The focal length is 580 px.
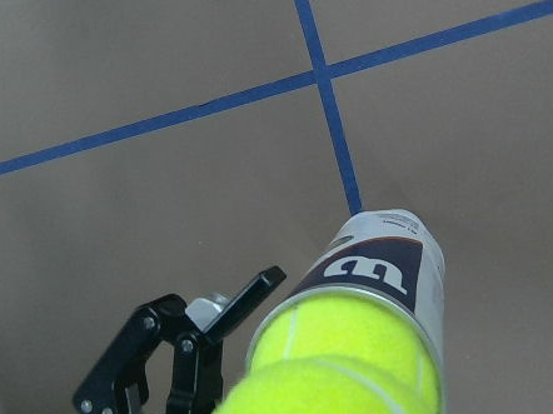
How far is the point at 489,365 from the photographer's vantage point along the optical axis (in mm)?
403

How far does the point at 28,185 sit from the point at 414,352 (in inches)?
14.61

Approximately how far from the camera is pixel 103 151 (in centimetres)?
45.1

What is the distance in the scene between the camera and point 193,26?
1.361 ft

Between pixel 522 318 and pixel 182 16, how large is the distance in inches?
12.48

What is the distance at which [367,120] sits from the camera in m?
0.395

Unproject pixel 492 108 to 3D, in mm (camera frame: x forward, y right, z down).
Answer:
(373, 140, -64)

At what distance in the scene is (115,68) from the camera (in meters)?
0.436

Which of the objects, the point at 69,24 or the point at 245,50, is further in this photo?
the point at 69,24

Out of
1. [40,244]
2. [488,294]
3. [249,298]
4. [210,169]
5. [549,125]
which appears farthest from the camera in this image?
[40,244]

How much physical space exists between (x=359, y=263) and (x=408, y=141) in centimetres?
16.3

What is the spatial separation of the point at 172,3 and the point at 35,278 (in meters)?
0.254

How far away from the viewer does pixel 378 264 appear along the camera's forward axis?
0.827 feet

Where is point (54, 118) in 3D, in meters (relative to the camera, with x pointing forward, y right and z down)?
(0.457, -0.178, -0.071)

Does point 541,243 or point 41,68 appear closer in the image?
point 541,243

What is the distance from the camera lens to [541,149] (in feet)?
1.215

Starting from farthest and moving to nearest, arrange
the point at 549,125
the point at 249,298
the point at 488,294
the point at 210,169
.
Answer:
the point at 210,169
the point at 488,294
the point at 549,125
the point at 249,298

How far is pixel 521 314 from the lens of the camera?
0.392 meters

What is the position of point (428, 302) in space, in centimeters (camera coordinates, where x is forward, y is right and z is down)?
(24.8, 6.4, 4.0)

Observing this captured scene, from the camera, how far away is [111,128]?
17.54 inches

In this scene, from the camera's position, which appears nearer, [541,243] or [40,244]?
[541,243]

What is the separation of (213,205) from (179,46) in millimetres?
121

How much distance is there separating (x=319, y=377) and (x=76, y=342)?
390 millimetres
